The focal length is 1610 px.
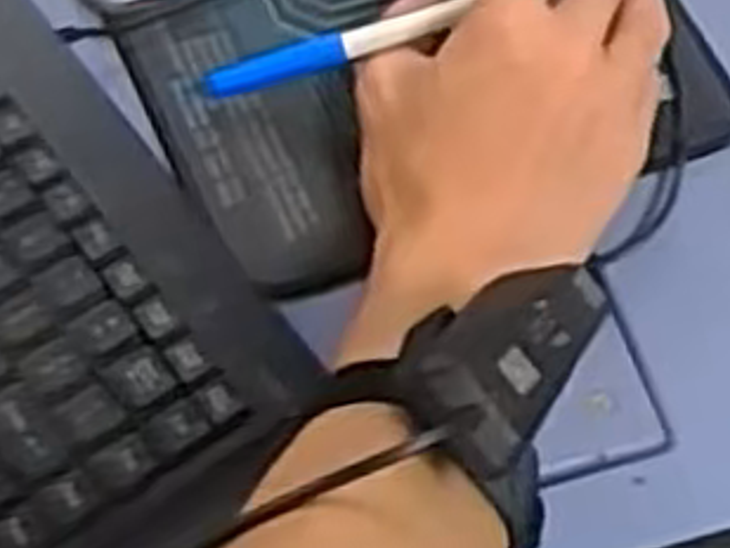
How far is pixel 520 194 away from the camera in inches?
20.12

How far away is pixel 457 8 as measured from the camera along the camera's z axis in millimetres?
542

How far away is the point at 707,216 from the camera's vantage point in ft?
1.905

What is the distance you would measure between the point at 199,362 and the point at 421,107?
0.363ft

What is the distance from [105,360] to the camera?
0.488 m

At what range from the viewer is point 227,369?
1.620 ft

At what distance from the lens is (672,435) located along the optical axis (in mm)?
539

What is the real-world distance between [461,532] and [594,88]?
184 mm

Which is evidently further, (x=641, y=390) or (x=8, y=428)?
(x=641, y=390)

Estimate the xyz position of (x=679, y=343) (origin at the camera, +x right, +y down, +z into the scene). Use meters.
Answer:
(0.105, 0.023, 0.554)

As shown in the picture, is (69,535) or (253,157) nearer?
(69,535)

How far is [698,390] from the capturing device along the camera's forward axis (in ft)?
1.796

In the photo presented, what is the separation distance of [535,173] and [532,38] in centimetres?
4.4

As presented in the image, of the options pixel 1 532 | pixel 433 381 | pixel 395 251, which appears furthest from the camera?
pixel 395 251

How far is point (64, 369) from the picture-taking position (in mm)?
486

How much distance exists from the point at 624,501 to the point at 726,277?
94mm

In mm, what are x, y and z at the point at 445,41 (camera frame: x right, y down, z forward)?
(27, -78, 539)

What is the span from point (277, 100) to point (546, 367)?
0.197 metres

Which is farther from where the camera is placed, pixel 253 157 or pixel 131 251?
pixel 253 157

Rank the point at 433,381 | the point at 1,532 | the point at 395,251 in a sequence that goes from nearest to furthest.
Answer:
1. the point at 433,381
2. the point at 1,532
3. the point at 395,251

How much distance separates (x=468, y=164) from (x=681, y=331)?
102 mm

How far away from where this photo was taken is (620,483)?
531 mm

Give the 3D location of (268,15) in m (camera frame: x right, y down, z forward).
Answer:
(-0.035, -0.095, 0.587)
